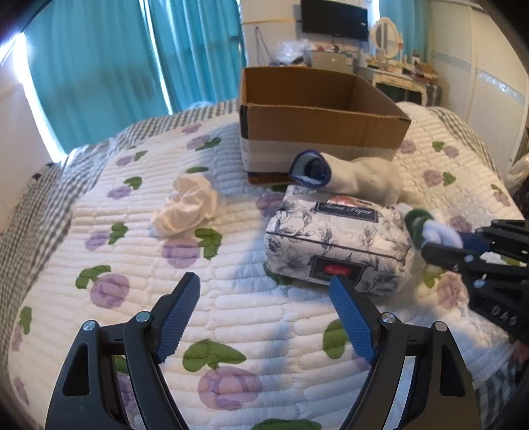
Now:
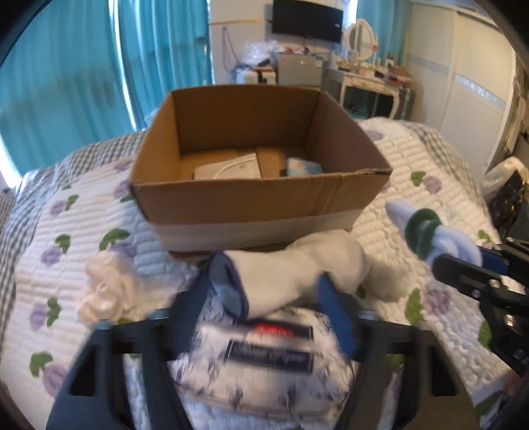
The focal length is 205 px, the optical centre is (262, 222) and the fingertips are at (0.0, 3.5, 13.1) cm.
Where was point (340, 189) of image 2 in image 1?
[376, 127]
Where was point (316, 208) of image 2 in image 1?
[362, 141]
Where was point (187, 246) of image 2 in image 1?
[269, 166]
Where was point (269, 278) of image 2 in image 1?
[341, 166]
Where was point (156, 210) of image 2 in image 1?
[257, 126]
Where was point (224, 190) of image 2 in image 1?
[304, 115]
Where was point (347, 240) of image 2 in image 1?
[387, 162]
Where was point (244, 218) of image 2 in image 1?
[316, 140]
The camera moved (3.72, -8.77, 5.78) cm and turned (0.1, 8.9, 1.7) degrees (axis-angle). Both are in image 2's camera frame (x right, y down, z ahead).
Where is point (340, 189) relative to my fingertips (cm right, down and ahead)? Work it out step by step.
Match in image 1: (376, 127)
Lens distortion: too large to triangulate
Depth ≈ 15.1 cm
Right of the camera ≈ 6.1 cm
Down from the camera ≈ -2.7 cm
Offset = (right, down, depth) - fingertips = (6.1, -2.7, 15.1) - (0.0, 3.5, 13.1) = (6.1, -6.2, 2.0) cm
Between the fingers? no
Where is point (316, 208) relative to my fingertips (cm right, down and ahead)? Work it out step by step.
Match in image 1: (362, 141)
Lens distortion: too large to triangulate
Depth ≈ 16.4 cm
Right of the camera = (x - centre x) · depth / focal length = (316 - 262) · 16.4 / 205 = 4.3 cm
Down from the camera = (y - centre y) · depth / focal length = (208 - 222) · 16.4 / 205 = -1.1 cm
Offset = (right, down, depth) - fingertips = (4.3, -1.1, 16.4) - (0.0, 3.5, 13.1) = (4.3, -4.6, 3.3) cm
Between the fingers? no
